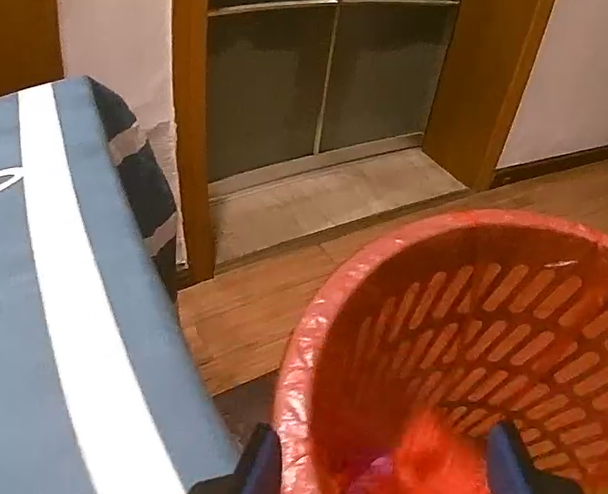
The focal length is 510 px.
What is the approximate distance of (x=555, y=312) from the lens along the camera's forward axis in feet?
1.02

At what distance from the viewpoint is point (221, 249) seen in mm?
1362

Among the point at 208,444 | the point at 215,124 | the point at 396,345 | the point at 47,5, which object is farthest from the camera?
the point at 215,124

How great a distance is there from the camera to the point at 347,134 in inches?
64.05

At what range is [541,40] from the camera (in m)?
1.29

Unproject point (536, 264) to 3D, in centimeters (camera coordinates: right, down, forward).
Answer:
(14.4, 0.8, 29.6)

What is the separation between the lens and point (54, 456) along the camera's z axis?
15.2 cm

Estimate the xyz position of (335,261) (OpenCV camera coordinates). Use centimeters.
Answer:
(8.4, 3.9, 138.2)

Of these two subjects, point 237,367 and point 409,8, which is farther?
point 409,8

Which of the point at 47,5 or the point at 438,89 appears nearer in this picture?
the point at 47,5

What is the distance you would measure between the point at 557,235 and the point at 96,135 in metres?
0.30

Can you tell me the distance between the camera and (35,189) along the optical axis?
0.26 m

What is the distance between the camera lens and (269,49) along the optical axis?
4.240 ft

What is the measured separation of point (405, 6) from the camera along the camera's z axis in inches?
54.62

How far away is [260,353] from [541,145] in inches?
49.81

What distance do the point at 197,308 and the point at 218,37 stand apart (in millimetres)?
673

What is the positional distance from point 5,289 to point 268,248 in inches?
46.12

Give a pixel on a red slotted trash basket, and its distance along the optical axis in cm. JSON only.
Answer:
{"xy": [514, 224], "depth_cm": 28.1}
